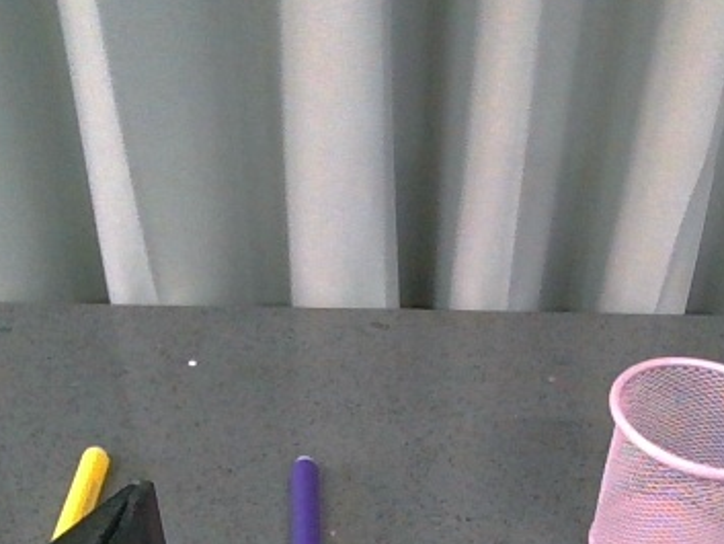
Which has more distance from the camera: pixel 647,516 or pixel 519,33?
Pixel 519,33

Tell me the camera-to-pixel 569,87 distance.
59.8 cm

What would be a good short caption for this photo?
Two colourful pen-like sticks and a mesh holder on a grey tabletop by a curtain.

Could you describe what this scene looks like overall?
A speckled dark grey surface sits in front of a pale grey curtain hanging in folds. On the surface are a yellow pen-like stick, a purple one and a pink mesh cup, all partly cut off by the edges of the photo. A black piece, probably part of the gripper, pokes in at the bottom left.

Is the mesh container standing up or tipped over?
It is standing upright with its open top facing up.

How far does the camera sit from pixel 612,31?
59.7 cm

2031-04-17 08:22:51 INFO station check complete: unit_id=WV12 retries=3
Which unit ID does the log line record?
The unit ID recorded is WV12.

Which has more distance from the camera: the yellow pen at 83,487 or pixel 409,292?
Pixel 409,292

